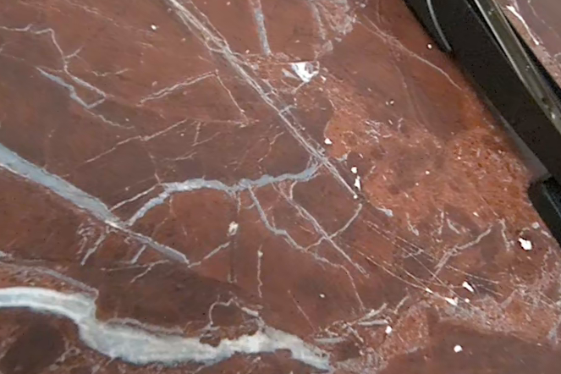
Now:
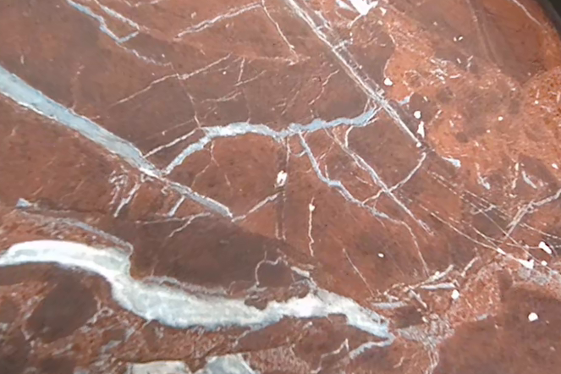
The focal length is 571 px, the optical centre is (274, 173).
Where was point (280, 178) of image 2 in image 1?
[232, 228]
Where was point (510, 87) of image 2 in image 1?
[436, 145]
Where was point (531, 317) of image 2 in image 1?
[456, 349]
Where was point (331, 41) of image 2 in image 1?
[277, 105]
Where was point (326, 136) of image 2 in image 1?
[273, 190]
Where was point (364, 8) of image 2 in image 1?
[306, 76]
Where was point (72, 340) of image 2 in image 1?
out of view
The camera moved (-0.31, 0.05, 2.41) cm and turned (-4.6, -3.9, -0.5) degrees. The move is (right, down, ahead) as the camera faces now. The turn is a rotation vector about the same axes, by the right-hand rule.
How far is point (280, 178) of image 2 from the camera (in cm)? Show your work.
Match in image 1: (232, 228)
Lens distortion: small
With the camera's turn undone = (232, 228) rotated by (4.6, 3.9, 0.5) degrees = (271, 182)
Disparity in x = 271 - 280 = -9 px, too small to triangulate
Depth ≈ 18.5 cm
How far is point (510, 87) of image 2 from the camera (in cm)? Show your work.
Match in image 1: (436, 145)
Lens distortion: small
With the camera's turn undone = (436, 145) rotated by (4.6, 3.9, 0.5) degrees = (481, 99)
Disparity in x = 481 - 510 = -29 px
Pixels from centre = 481 - 274 = 207 px
Depth = (focal length * move right - pixels from centre * move ahead) / disparity = (571 * (-0.31) - 207 * 2.41) / (-29) = (-177.01 - 498.87) / (-29) = -675.88 / (-29) = 23.3 cm
